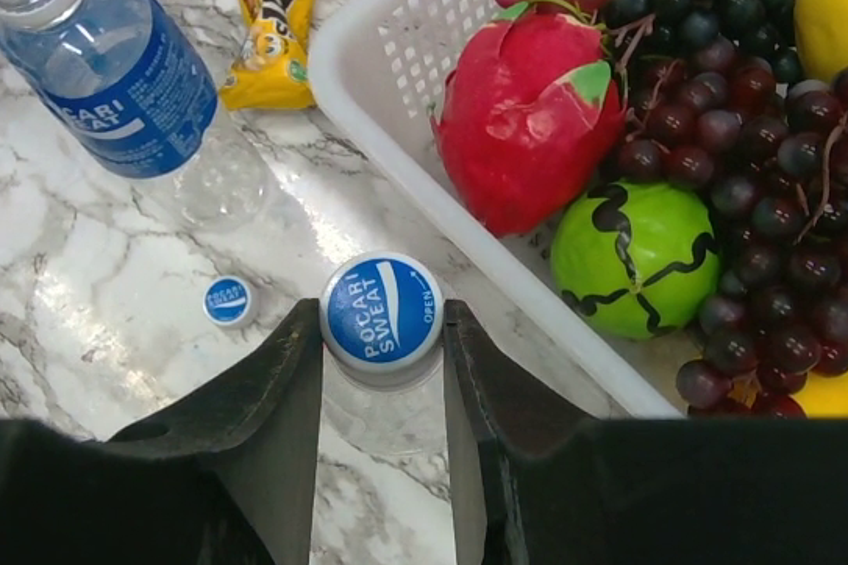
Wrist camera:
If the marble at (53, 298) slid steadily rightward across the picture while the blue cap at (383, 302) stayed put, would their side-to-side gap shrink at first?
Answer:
yes
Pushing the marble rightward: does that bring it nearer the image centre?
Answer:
yes
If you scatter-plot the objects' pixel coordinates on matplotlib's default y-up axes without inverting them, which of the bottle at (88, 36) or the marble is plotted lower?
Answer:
the bottle
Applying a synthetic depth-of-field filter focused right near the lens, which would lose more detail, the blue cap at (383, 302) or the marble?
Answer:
the marble
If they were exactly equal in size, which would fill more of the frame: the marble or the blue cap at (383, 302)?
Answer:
the blue cap
